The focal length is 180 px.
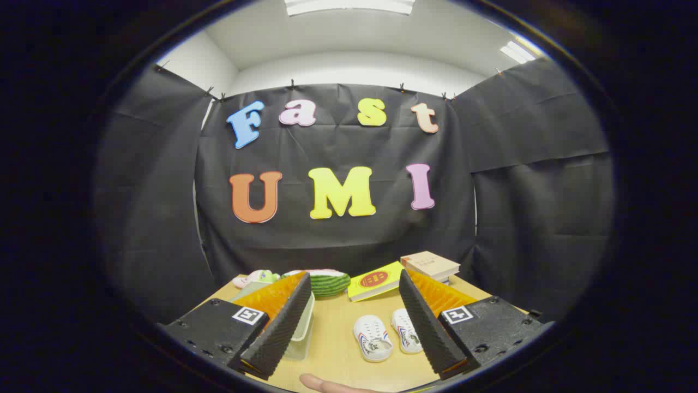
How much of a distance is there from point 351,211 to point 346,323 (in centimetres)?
63.2

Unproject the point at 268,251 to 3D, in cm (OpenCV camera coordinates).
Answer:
(-47.4, 33.5, 84.3)

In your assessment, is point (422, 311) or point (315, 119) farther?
point (315, 119)

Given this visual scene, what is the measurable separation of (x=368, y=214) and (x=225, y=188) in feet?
2.86

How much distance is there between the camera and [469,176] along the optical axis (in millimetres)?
1006

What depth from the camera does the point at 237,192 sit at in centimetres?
85.9

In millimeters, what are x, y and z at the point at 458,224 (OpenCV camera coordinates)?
(670, 187, 976)

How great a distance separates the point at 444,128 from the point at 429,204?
0.63m

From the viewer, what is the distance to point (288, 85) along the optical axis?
954 mm

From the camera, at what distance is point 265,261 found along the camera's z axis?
83.4cm

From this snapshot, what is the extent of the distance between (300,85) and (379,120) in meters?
0.65

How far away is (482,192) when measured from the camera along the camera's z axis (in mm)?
933

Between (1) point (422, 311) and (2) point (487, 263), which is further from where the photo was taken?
(2) point (487, 263)

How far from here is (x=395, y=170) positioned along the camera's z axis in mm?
974

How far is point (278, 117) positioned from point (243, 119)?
265mm

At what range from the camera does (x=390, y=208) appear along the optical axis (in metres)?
0.95

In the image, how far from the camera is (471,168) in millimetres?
1003

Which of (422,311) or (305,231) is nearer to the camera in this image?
(422,311)

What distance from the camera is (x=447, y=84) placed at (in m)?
1.11

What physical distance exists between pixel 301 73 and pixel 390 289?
166.2cm

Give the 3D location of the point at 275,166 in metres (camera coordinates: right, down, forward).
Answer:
(-0.438, -0.205, 0.898)
